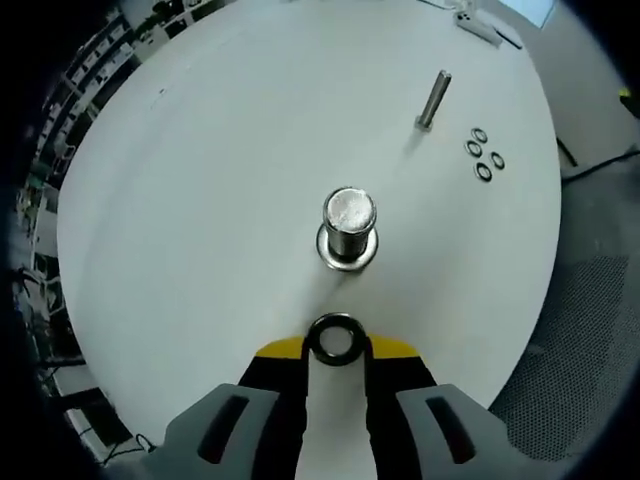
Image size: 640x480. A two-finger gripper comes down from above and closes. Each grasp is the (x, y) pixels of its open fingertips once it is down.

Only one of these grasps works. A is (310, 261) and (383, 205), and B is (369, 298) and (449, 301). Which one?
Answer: A

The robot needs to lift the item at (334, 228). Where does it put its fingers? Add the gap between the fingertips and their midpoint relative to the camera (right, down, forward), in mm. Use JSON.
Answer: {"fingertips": [[303, 227], [390, 237]], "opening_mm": 42, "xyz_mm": [6, -6, 101]}

